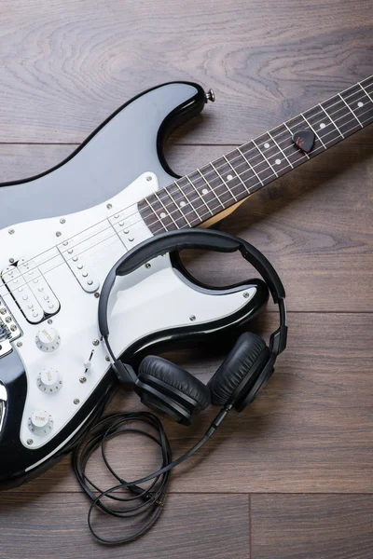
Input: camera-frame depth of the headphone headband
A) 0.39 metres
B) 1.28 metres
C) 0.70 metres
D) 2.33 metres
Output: B
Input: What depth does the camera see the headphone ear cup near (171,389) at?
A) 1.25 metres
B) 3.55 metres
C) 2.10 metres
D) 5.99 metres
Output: A
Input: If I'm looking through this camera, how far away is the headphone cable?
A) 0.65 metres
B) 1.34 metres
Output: B
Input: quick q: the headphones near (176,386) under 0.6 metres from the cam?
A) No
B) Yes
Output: A
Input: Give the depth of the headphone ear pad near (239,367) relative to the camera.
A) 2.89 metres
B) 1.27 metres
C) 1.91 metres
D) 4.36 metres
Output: B
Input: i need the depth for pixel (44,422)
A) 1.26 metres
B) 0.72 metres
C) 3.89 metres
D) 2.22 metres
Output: A
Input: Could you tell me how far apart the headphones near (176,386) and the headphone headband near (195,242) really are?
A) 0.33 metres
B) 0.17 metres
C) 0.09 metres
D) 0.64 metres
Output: B
